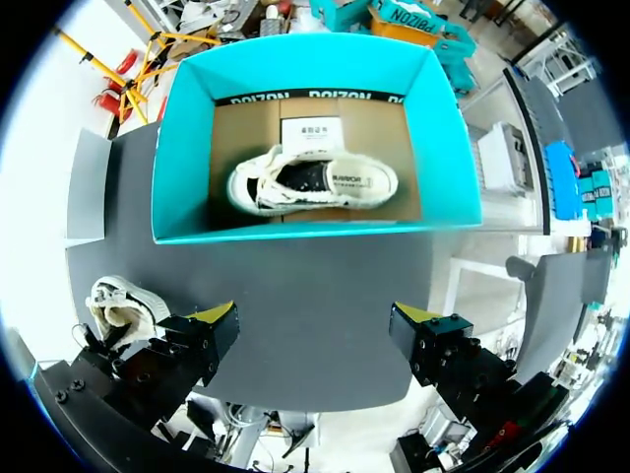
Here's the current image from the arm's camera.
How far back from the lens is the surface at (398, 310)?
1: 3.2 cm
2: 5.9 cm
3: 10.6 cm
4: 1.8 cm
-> 3
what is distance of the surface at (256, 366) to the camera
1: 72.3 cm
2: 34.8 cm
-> 2
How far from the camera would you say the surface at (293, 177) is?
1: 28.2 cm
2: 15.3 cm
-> 1
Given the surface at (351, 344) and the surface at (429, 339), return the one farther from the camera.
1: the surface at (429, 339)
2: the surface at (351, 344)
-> 2
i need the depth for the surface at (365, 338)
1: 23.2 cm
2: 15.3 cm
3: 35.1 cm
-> 3
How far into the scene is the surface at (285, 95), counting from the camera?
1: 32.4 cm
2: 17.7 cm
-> 1
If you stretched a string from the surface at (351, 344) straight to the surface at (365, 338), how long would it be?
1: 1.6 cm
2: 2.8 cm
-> 2
